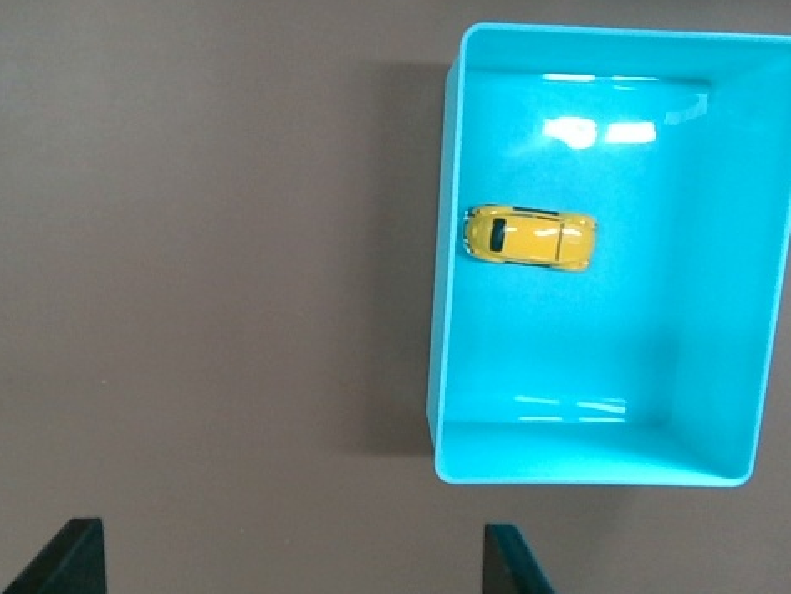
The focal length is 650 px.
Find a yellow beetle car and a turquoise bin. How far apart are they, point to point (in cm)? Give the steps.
Yellow beetle car: pixel (502, 233), depth ≈ 50.8 cm
Turquoise bin: pixel (622, 370), depth ≈ 56.8 cm
Offset in the image plane ≈ 16.7 cm
Depth offset = 56.8 - 50.8 = 6.0 cm
Distance = √(offset in the image plane² + depth offset²) = √(16.7² + 6.0²) = 17.7 cm
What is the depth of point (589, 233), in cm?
51.5
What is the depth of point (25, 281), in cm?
54.1
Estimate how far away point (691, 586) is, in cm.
60.8
